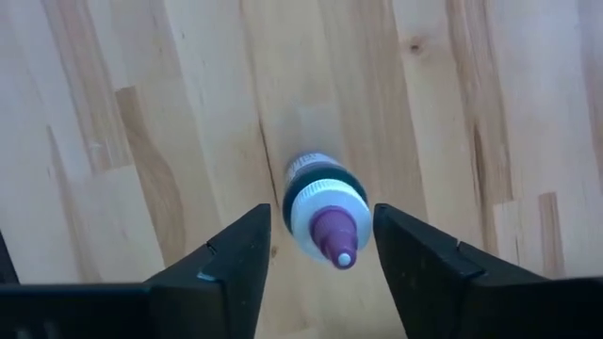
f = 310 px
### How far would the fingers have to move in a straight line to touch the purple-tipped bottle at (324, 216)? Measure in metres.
0.012

